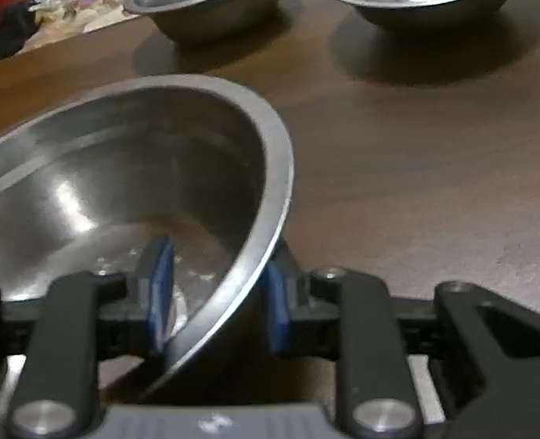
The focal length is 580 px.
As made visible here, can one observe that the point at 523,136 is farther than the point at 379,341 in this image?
Yes

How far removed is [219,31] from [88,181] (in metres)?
0.191

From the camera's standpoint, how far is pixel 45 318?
0.272 feet

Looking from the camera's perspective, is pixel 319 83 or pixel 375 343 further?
pixel 319 83

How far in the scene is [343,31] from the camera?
34.3 cm

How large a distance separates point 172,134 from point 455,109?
0.423 feet

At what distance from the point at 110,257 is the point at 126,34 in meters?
0.301

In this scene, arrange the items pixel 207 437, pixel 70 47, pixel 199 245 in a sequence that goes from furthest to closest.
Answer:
pixel 70 47, pixel 199 245, pixel 207 437

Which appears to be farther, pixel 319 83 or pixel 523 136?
pixel 319 83

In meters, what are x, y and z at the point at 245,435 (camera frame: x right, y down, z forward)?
(-0.002, 0.023, 0.058)

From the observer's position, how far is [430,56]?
0.950 feet

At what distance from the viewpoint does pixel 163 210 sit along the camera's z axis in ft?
0.710

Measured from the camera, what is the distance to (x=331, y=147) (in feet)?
0.851

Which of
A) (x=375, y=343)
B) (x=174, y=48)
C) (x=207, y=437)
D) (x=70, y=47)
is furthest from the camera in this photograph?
(x=70, y=47)

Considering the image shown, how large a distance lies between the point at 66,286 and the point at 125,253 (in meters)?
0.121

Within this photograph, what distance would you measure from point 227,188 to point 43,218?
8.0 cm

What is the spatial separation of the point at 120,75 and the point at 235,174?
0.244m

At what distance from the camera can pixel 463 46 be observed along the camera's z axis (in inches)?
11.30

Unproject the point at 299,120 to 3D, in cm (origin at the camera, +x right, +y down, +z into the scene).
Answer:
(1.5, -4.8, 28.3)

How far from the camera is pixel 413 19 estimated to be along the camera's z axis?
0.893 feet

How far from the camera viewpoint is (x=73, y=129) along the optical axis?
0.213 m

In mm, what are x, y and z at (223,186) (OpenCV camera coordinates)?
(-16, -11, 195)

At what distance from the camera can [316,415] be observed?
0.063m
